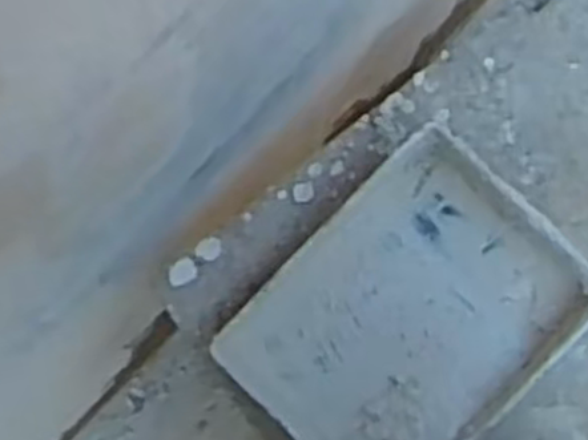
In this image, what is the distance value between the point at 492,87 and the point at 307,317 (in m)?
0.349

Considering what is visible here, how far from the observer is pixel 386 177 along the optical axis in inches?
45.22

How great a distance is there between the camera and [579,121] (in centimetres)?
118.0

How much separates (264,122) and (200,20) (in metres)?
0.357

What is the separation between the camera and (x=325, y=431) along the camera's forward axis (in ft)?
3.685

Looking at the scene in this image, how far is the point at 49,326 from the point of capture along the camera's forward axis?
1.178 m

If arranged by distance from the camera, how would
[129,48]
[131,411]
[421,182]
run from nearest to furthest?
[129,48] → [421,182] → [131,411]

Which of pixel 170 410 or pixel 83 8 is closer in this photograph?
pixel 83 8

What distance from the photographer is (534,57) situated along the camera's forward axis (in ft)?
3.919

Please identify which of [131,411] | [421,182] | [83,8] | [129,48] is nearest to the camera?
[83,8]

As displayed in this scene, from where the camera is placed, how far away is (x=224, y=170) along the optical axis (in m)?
1.274

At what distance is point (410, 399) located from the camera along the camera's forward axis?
44.24 inches

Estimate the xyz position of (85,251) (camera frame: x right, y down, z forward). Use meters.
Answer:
(-0.218, 0.034, 1.079)

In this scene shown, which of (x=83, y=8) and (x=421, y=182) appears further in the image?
(x=421, y=182)

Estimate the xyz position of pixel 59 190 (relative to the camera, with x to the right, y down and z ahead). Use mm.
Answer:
(-208, -26, 915)

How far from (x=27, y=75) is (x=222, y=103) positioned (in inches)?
13.51

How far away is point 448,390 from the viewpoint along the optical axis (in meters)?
1.128

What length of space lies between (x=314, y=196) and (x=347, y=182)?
0.042 metres

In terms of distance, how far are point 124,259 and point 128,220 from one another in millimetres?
126

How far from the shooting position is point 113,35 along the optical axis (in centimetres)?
80.3

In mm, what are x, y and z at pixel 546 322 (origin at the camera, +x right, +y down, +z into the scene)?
(290, 118, 1150)

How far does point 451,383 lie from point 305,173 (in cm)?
29.7

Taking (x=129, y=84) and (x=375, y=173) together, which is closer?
(x=129, y=84)
